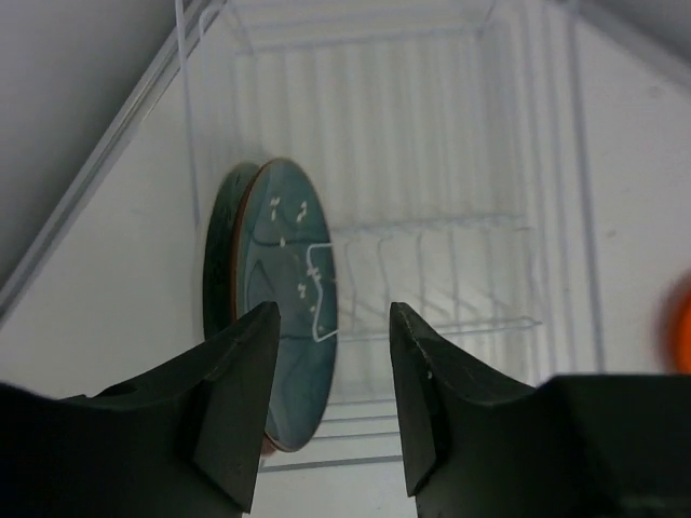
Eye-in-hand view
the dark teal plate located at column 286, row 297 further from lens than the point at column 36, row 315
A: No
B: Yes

A

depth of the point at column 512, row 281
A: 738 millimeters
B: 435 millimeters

B

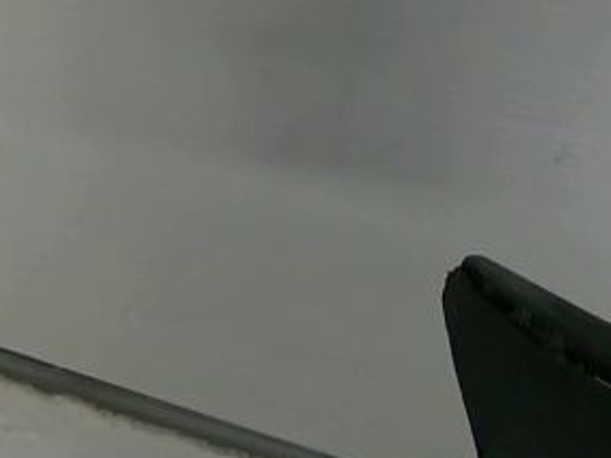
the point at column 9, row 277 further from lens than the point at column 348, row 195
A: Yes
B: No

A

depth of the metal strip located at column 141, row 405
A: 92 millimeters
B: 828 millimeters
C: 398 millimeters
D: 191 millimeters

C

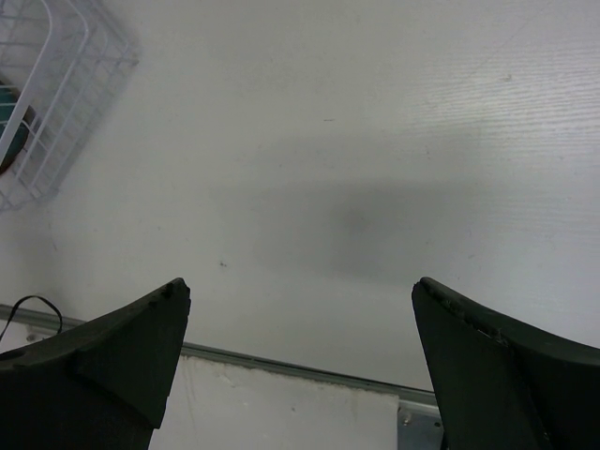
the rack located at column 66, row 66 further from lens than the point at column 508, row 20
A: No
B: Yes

B

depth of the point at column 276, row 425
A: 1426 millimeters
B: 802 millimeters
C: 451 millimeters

C

